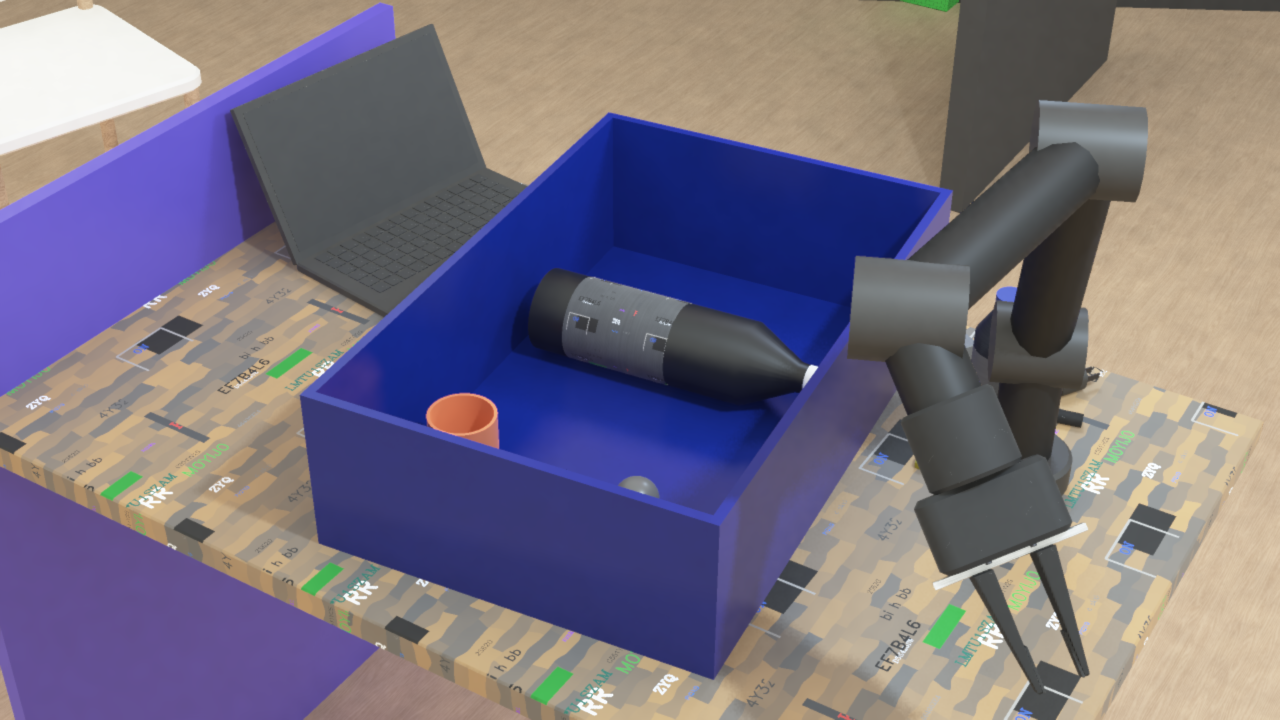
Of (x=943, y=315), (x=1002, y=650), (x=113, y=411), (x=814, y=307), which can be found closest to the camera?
(x=943, y=315)

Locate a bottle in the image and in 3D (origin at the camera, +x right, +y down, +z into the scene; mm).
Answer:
(662, 339), at (23, -21, 1815)

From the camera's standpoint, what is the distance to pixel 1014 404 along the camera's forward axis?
1673mm

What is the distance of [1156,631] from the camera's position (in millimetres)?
2699

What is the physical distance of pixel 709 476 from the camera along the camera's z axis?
1747 mm

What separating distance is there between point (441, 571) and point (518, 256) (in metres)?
0.401

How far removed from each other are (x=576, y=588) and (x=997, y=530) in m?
0.414

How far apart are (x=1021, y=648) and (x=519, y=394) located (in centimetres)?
72.2

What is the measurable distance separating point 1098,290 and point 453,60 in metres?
1.669

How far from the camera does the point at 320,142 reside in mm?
2071

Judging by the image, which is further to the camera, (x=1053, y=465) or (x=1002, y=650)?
(x=1053, y=465)

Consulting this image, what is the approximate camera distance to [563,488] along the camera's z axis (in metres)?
1.484

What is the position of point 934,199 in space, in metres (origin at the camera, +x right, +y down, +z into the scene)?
(0.307, -0.167, 1.875)

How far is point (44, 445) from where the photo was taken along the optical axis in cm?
178.7

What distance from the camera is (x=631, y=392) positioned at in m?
1.860

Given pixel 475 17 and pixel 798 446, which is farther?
pixel 475 17

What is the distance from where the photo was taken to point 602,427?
1810 millimetres

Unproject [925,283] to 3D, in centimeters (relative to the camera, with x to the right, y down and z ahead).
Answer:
(20.3, -5.4, 128.0)
